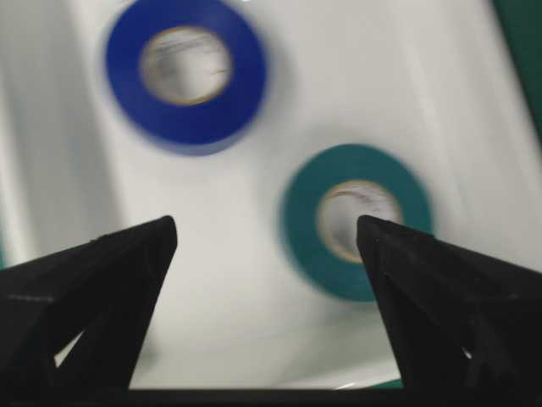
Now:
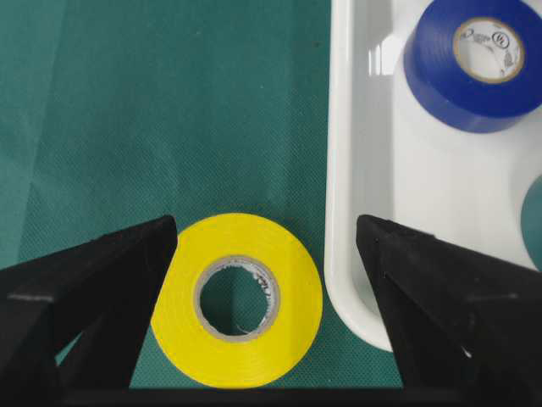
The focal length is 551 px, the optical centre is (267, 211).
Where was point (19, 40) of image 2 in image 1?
out of view
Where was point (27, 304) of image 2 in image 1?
on the gripper
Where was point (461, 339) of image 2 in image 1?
on the gripper
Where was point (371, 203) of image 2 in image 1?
hidden
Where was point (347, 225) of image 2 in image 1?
hidden
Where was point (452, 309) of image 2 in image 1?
on the gripper
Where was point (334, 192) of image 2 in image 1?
hidden
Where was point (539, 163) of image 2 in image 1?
[283, 166]
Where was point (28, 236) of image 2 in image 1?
out of view
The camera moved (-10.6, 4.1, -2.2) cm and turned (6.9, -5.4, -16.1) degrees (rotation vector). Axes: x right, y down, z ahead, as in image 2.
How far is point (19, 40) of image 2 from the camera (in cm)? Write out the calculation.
Same point in image 1: out of view, so can't triangulate
Depth by eye ≈ 27.2 cm
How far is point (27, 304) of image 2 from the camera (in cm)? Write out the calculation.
Same point in image 1: it moves with the camera, so can't triangulate
Depth by eye ≈ 8.6 cm
